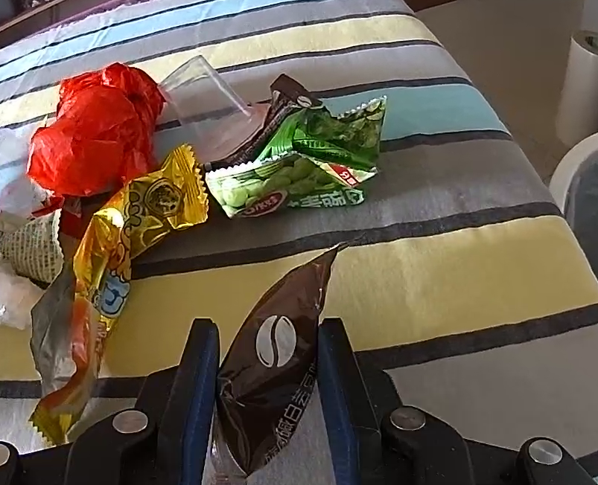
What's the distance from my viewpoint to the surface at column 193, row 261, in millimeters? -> 180 millimeters.
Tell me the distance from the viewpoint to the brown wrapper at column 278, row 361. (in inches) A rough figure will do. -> 5 inches.
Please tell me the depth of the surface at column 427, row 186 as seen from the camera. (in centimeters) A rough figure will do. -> 19 centimeters.
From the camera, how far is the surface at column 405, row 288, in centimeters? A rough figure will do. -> 16 centimeters.
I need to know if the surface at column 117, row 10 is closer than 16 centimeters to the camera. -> No.
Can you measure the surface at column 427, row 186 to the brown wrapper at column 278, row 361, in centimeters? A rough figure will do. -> 11 centimeters.
